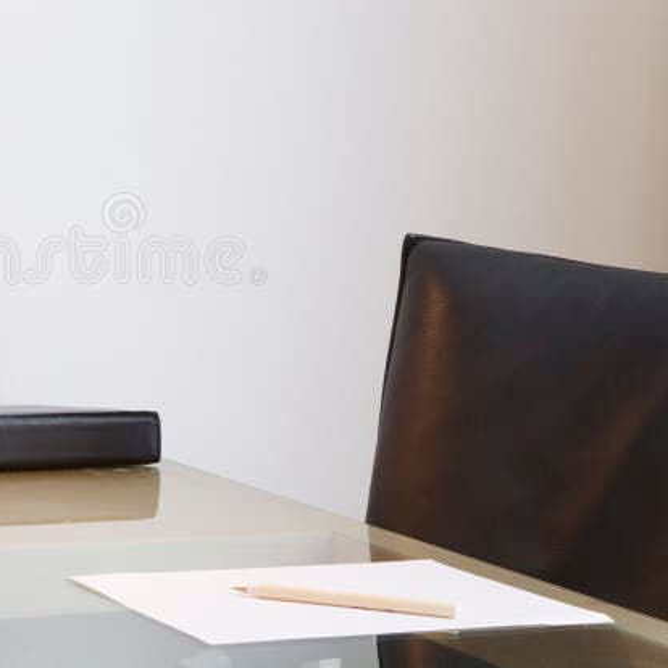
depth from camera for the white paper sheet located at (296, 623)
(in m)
I'd estimate 1.251 meters.
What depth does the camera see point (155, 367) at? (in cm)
Looks like 210.2 centimeters.
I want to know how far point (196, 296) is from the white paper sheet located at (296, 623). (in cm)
Best guess: 89.1 centimeters.
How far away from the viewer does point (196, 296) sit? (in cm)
Roughly 212.8 centimeters.
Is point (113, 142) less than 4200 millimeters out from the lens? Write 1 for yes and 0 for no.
1
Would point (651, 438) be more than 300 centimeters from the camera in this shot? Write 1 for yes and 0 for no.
0
